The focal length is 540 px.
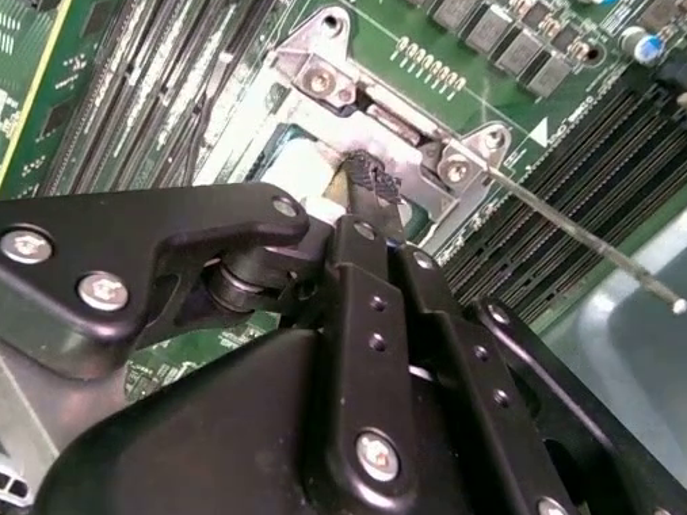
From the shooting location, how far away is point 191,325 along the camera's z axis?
102 millimetres

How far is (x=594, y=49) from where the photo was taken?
0.14 metres

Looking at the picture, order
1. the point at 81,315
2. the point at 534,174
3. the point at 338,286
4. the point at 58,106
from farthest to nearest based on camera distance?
1. the point at 534,174
2. the point at 58,106
3. the point at 338,286
4. the point at 81,315

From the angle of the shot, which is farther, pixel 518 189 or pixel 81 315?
pixel 518 189

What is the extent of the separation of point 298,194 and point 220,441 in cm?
10.2

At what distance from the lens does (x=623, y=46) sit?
139mm

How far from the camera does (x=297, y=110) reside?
0.472ft

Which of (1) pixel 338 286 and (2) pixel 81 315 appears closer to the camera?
(2) pixel 81 315

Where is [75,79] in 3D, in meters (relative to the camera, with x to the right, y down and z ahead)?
(-0.068, -0.045, 0.131)

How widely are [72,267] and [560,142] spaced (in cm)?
13.5

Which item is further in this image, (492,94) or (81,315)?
(492,94)

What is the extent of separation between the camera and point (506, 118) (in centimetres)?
15.1

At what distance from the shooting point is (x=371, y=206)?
0.457 feet

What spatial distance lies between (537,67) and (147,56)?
4.01 inches

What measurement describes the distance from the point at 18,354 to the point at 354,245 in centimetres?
6.5

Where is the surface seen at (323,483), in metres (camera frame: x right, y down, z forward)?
(-0.002, 0.025, 0.061)

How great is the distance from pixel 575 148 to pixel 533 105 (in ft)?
0.06

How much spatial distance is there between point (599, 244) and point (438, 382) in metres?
0.05

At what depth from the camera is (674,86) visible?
0.428 ft

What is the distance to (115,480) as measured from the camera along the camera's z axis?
0.05 metres

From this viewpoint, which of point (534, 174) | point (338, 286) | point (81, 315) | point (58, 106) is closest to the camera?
point (81, 315)

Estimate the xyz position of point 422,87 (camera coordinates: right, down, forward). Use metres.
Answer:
(0.021, -0.047, 0.146)

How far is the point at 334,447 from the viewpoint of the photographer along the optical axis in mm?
62
